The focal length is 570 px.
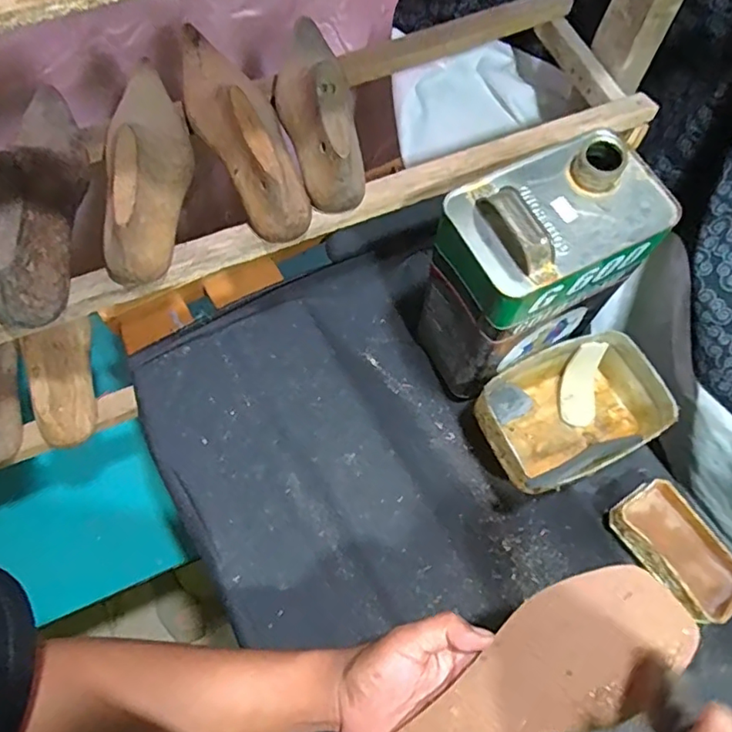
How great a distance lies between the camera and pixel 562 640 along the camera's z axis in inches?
14.87

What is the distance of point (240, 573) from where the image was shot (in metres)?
0.547

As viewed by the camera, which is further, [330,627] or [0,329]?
[330,627]

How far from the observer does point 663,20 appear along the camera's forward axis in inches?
23.03

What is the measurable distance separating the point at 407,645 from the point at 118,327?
0.488 meters

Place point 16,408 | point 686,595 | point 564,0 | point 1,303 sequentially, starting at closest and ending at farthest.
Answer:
1. point 1,303
2. point 686,595
3. point 16,408
4. point 564,0

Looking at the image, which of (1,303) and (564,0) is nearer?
(1,303)

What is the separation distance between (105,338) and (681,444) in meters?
0.905

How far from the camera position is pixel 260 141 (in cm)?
45.8

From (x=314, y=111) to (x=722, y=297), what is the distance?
494mm

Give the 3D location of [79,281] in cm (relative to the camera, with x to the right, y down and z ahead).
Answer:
(-23.9, -7.0, 47.6)

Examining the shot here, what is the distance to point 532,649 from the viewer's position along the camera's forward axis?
0.380 m

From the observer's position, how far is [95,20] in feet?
2.576

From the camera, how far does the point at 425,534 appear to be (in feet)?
1.880

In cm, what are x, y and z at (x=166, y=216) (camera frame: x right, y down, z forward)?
(-16.8, -12.6, 48.2)

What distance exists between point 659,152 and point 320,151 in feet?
1.396

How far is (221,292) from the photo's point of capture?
687 mm

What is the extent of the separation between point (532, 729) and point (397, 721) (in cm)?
9.1

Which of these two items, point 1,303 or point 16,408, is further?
point 16,408

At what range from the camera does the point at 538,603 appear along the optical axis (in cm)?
38.8

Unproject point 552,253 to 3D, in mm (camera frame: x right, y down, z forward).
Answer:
(140, -84, 427)

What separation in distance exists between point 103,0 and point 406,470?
0.468 meters

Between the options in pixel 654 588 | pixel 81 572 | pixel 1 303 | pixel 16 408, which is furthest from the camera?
pixel 81 572
